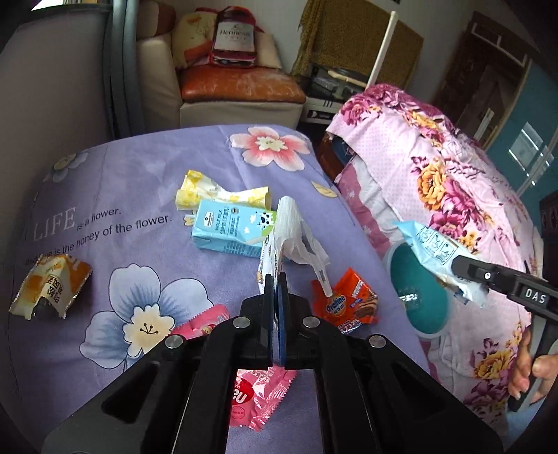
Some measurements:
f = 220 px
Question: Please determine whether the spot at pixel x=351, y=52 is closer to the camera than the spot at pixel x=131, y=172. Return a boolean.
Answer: false

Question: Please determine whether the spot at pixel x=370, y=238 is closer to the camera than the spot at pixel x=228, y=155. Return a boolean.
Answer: false

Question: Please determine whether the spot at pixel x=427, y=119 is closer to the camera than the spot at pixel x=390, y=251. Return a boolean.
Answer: false

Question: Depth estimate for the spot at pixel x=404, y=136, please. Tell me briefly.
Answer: Looks like 51.5 centimetres.

